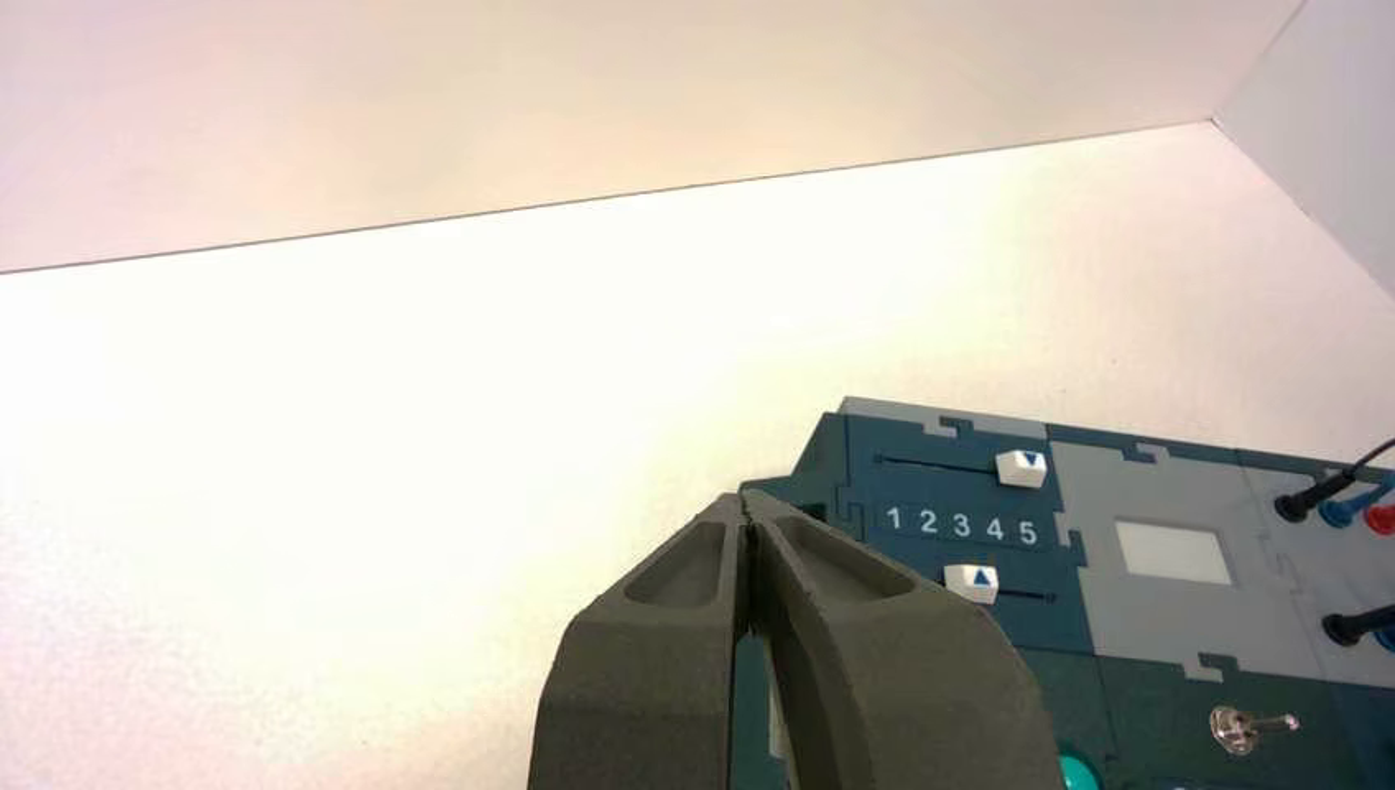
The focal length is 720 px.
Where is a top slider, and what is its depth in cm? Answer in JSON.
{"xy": [1020, 469], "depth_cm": 31.0}
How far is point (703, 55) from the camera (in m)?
0.43
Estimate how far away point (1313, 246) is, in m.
0.58
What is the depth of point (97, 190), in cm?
38.2
